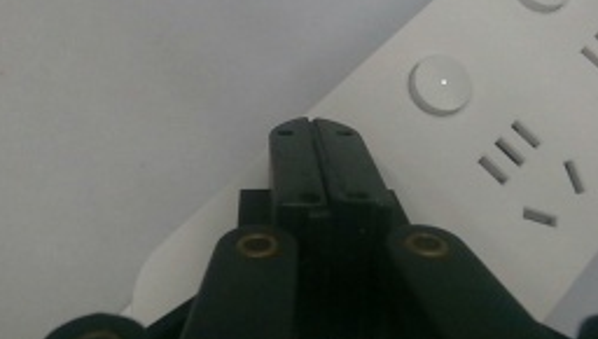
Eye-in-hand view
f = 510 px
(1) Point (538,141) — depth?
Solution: 0.121 m
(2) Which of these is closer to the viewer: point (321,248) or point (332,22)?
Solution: point (321,248)
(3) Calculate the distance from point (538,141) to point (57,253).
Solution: 0.120 m
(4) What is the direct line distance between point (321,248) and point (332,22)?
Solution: 0.100 m
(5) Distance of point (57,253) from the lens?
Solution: 0.127 m
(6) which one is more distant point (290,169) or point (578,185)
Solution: point (578,185)
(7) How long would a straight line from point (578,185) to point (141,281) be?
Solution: 0.097 m
